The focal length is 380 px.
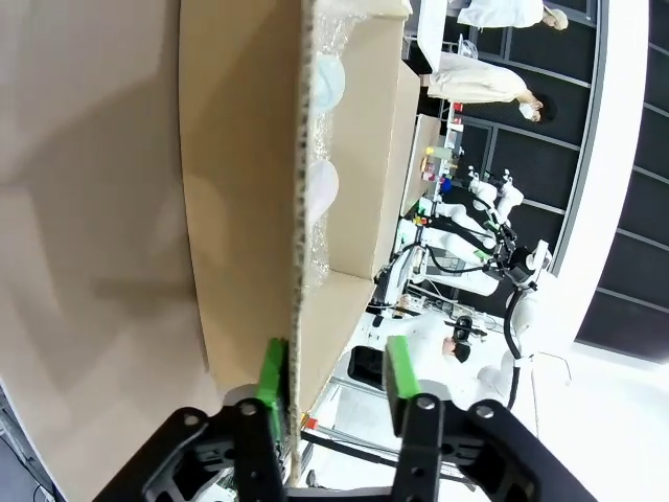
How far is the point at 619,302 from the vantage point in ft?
13.360

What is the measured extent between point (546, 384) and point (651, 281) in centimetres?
208.7

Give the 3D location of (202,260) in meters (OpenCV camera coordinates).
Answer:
(-0.100, 0.003, 0.275)

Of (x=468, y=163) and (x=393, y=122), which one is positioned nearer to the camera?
(x=393, y=122)

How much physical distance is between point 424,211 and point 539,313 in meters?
2.222

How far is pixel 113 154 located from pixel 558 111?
5.049m

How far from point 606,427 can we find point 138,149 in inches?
185.41

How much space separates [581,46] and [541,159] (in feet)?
5.291

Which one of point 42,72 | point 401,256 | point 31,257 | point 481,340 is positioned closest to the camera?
point 42,72

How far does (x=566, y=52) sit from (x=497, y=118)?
1.315 meters

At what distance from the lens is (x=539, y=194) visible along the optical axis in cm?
438.4

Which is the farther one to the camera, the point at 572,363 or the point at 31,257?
the point at 572,363

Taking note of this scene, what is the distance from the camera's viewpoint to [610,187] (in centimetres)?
366.8

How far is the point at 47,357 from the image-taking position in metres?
0.176

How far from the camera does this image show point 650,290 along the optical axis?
382.0 centimetres

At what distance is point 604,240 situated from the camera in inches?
153.30

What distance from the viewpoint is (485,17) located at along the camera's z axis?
95.97 inches

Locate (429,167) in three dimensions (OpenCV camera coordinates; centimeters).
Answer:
(74.4, -69.5, 285.4)

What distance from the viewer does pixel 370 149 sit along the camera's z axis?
0.438 metres

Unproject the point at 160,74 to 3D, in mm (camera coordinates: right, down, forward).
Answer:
(-110, -115, 204)

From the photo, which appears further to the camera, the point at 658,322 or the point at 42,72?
the point at 658,322

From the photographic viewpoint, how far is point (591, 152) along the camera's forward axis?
3.669 metres

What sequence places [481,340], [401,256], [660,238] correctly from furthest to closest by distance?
[660,238] > [401,256] > [481,340]
